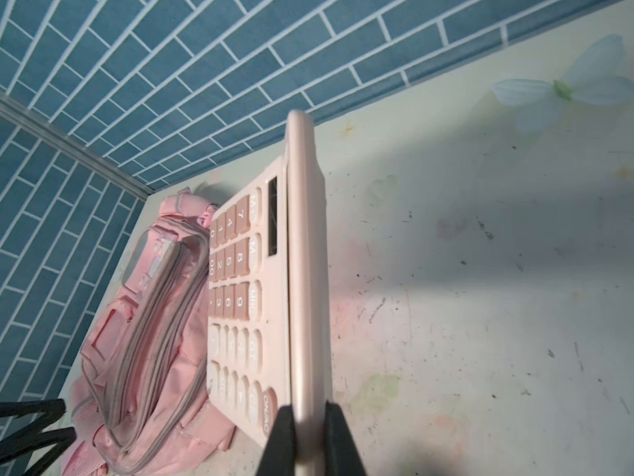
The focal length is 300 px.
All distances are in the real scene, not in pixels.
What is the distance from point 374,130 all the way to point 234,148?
35.6cm

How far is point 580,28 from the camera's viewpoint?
13.03 inches

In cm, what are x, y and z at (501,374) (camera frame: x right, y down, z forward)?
(14.1, 9.8, 23.6)

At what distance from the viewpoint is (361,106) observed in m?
0.483

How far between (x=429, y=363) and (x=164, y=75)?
587mm

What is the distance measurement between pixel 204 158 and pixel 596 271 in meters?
0.712

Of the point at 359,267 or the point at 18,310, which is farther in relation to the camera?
the point at 18,310

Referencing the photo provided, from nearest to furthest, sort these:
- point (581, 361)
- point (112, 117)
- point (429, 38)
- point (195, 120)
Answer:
1. point (581, 361)
2. point (429, 38)
3. point (195, 120)
4. point (112, 117)

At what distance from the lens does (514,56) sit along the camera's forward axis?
1.181 feet

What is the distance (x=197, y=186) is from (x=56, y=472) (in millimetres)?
567

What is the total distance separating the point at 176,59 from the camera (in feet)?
1.648

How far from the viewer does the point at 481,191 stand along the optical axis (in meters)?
0.311

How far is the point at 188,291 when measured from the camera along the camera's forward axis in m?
0.328

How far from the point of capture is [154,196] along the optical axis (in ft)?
2.718

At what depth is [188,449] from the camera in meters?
0.312

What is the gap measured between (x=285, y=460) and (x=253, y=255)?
84 mm

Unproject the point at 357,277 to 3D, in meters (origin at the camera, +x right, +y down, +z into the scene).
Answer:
(0.046, 0.042, 0.346)

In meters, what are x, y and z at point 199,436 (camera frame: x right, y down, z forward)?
(-0.123, 0.193, 0.306)

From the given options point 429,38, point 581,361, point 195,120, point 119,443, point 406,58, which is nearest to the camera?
point 581,361

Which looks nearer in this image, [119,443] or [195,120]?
[119,443]

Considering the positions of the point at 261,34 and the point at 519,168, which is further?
the point at 261,34

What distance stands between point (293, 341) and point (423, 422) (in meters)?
0.215

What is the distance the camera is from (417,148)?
0.381 meters
